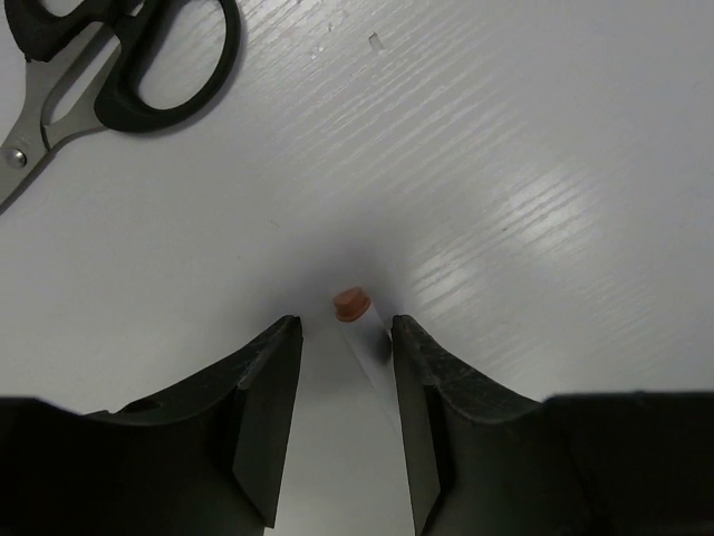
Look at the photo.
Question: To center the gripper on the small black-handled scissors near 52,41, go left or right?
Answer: left

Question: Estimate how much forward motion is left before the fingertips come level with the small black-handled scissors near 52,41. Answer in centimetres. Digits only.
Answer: 4.2

